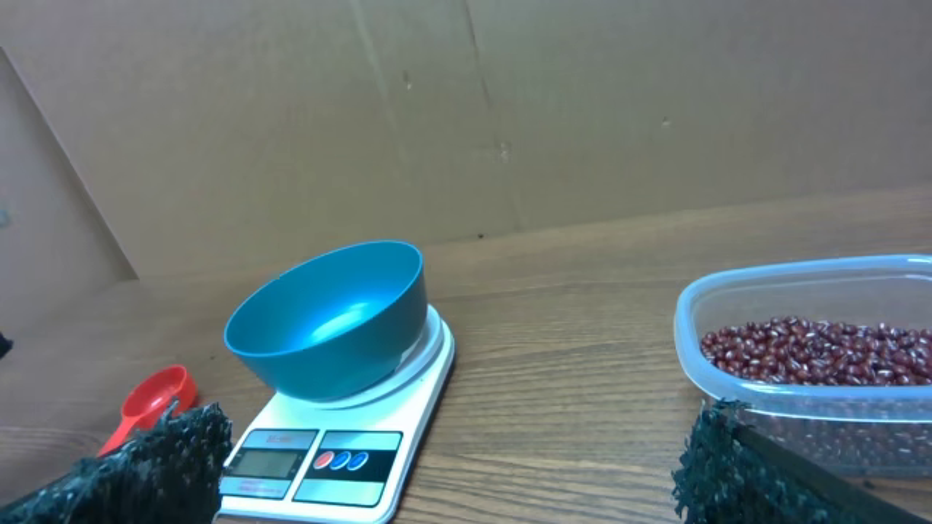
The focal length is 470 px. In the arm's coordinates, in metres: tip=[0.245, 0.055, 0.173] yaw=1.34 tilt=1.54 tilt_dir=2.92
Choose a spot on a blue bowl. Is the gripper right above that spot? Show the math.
Blue bowl: pixel (338, 315)
Going straight down, the gripper lands: below the image
Gap right in the image ≈ -0.166 m
Gap up in the image ≈ 0.323 m
Image right, in the arm's axes = (cos(yaw), sin(yaw)) = (cos(1.34), sin(1.34)) = (0.229, 0.973)
Image up, in the arm's axes = (-sin(yaw), cos(yaw)) = (-0.973, 0.229)
Move = gap right × image right + gap up × image up = -0.166 × (0.229, 0.973) + 0.323 × (-0.973, 0.229) = (-0.352, -0.088) m
New position = tip + move = (0.245, 0.055) + (-0.352, -0.088) = (-0.107, -0.033) m
Length of the move = √((-0.352)² + (-0.088)²) = 0.363 m
Lined up (within 0.02 m)? 0.363 ≥ 0.02, so no
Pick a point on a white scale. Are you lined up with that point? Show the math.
White scale: pixel (318, 463)
Going straight down, the gripper lands: below the image
Gap right in the image ≈ -0.152 m
Gap up in the image ≈ 0.166 m
Image right, in the arm's axes = (cos(yaw), sin(yaw)) = (cos(1.34), sin(1.34)) = (0.229, 0.973)
Image up, in the arm's axes = (-sin(yaw), cos(yaw)) = (-0.973, 0.229)
Move = gap right × image right + gap up × image up = -0.152 × (0.229, 0.973) + 0.166 × (-0.973, 0.229) = (-0.196, -0.110) m
New position = tip + move = (0.245, 0.055) + (-0.196, -0.110) = (0.049, -0.055) m
Length of the move = √((-0.196)² + (-0.110)²) = 0.225 m
Lined up (within 0.02 m)? 0.225 ≥ 0.02, so no
